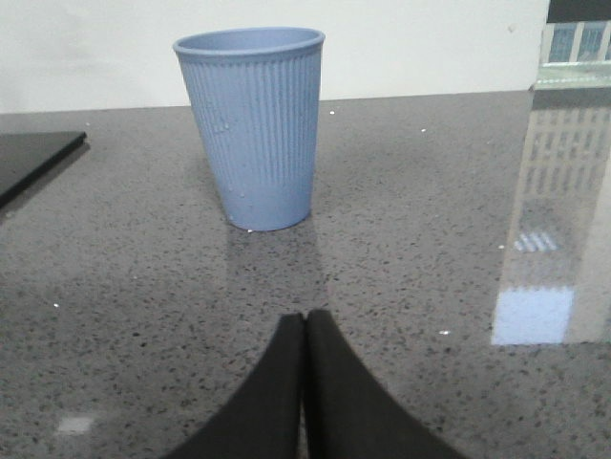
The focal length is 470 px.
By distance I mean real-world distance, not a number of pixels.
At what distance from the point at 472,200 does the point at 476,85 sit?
0.277m

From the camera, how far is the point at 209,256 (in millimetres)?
265

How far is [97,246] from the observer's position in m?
0.282

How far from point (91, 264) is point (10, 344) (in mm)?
63

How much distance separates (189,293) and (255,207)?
0.065 metres

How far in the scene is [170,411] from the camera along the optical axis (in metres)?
0.175

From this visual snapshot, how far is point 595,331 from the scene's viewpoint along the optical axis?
0.200 metres

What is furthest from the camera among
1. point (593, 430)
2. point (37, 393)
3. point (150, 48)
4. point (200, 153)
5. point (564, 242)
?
point (150, 48)

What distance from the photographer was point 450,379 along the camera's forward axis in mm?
182

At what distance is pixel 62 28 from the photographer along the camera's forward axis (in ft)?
1.706

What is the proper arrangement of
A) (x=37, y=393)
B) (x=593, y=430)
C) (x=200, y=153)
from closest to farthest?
(x=593, y=430) → (x=37, y=393) → (x=200, y=153)

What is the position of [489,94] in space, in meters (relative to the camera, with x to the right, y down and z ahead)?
(0.198, -0.138, 0.518)

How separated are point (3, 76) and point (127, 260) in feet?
1.372

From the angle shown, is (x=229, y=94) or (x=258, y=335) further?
(x=229, y=94)

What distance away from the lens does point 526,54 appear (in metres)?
0.515

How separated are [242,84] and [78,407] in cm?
15.6

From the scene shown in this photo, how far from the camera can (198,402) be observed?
0.178m

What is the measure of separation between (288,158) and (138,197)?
0.141 meters

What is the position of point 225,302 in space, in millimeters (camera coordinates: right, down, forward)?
(-41, 41, 229)

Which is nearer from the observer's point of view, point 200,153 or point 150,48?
point 200,153

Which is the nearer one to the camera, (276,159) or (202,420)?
(202,420)

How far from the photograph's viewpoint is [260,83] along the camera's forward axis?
0.230 meters

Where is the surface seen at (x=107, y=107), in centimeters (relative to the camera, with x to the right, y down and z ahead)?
(-23.9, -13.3, 55.9)
